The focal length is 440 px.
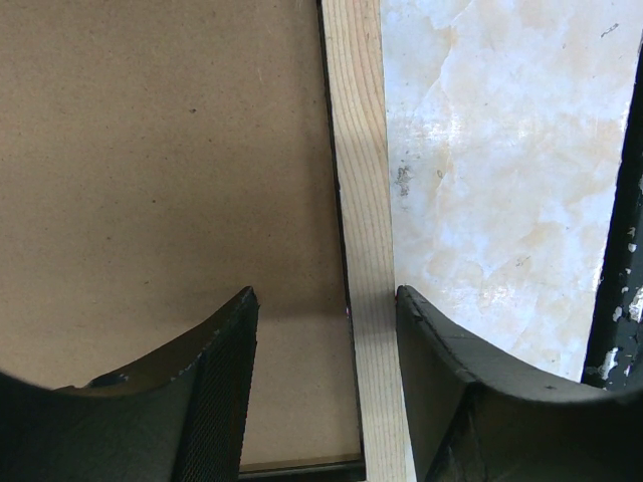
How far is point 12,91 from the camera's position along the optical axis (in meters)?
0.13

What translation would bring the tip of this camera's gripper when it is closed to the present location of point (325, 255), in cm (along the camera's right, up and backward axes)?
(-0.1, 1.4, -0.2)

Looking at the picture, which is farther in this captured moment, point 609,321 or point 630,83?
point 609,321

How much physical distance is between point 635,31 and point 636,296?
0.315 ft

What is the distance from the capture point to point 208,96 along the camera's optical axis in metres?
0.13

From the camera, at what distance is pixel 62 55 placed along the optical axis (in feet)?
0.42

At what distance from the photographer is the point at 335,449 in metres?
0.18

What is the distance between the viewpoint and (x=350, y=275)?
0.15 m

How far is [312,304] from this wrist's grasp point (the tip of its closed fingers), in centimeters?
1.0

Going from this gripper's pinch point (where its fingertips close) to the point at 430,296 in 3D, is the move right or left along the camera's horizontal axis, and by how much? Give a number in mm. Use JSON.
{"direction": "right", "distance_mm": 40}

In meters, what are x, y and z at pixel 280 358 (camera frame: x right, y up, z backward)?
(-0.015, -0.045, -0.164)

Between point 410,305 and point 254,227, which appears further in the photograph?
point 254,227

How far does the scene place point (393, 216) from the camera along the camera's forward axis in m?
0.15

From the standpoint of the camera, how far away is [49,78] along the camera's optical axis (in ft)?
0.43

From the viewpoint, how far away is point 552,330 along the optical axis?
17.2cm

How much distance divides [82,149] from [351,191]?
0.09 m

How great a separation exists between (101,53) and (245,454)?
156 millimetres

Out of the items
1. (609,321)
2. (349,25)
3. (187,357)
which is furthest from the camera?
(609,321)

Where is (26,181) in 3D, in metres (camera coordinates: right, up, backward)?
(-0.095, 0.019, -0.140)

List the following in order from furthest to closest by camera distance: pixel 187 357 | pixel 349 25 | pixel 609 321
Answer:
1. pixel 609 321
2. pixel 349 25
3. pixel 187 357

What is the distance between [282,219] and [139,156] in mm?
50

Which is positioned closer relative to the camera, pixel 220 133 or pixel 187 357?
pixel 187 357

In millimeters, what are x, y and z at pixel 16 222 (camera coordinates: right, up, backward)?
(-101, 6, -144)

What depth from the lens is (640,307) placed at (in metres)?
0.17

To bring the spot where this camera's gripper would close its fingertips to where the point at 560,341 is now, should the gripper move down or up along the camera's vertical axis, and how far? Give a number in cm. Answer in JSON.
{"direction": "down", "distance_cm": 2.2}

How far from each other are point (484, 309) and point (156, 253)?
0.12 meters
